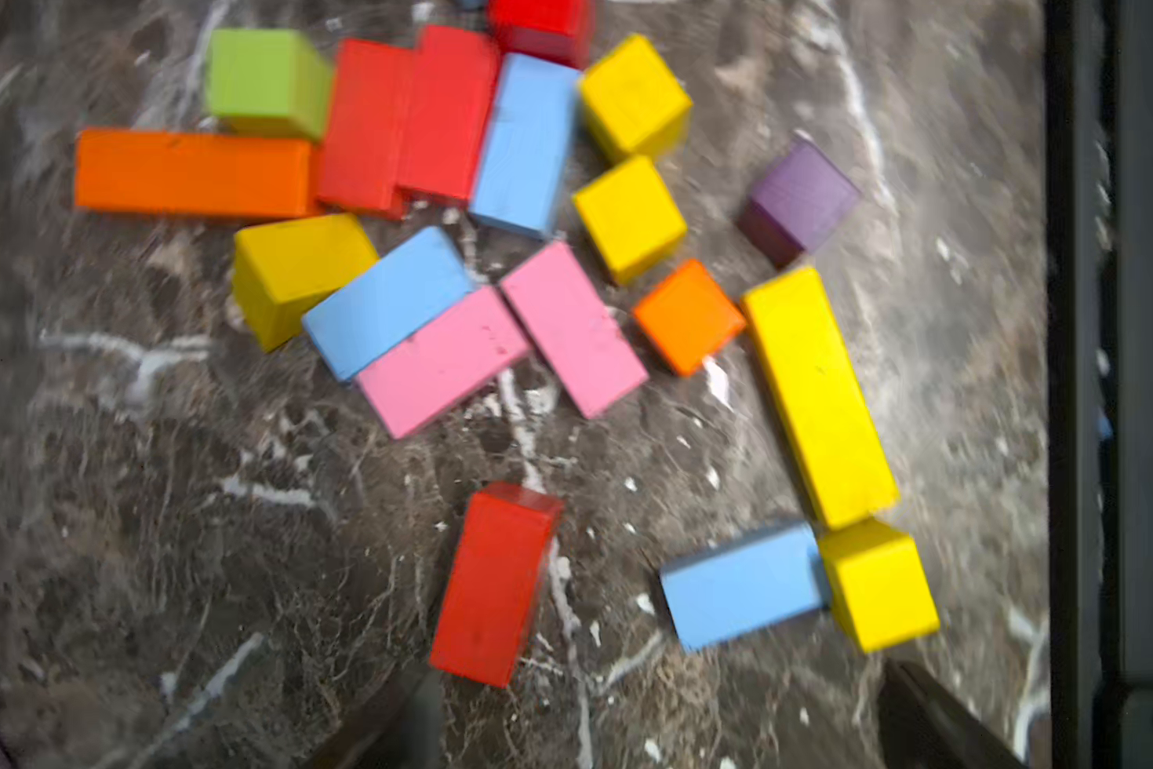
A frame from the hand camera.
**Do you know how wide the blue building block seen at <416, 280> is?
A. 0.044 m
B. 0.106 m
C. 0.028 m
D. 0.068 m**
C.

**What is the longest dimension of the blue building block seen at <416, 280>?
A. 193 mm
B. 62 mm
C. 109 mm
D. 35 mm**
B.

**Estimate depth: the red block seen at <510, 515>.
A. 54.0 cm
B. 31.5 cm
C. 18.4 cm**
C.

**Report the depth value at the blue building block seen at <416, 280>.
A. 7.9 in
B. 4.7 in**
A.

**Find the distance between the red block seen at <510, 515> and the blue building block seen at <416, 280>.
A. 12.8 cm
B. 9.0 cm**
B.

